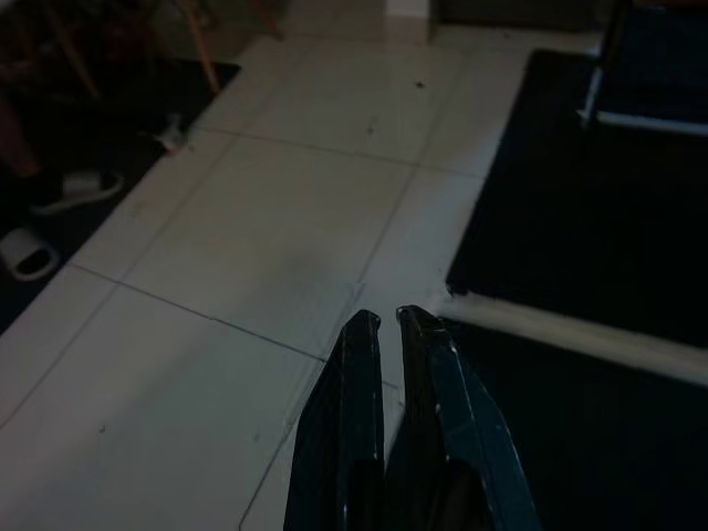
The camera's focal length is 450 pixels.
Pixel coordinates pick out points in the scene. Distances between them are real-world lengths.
> Estimate the distance that separates the spot at pixel x=124, y=363 and the spot at pixel x=239, y=269. Reply in plain English.
About 0.286 metres apart.
> At what distance from the camera does the spot at pixel x=96, y=202 appear? Reply in plain English.
Roughly 1.135 metres from the viewpoint.
> What's the z-distance of the spot at pixel x=239, y=269 from the camera? Reply in plain English.
0.955 metres, roughly.
> Next, the distance between the spot at pixel x=104, y=254 and the spot at pixel x=406, y=293. Reply in plain English.
Around 0.705 metres, point to point.
> Camera-to-spot at pixel x=104, y=254 range? Reply in plain English.
1.032 metres.
> From where this photo was taken, how far away is the spot at pixel x=406, y=293? Reply in plain English.
Around 0.863 metres.
> Tell me how far into the scene the spot at pixel x=50, y=397 sits, measured from the camera. Reply in plain English.
Depth: 0.855 metres.
> Tell me the distance from the camera to the spot at pixel x=124, y=363. Reply in plain English.
Around 0.869 metres.
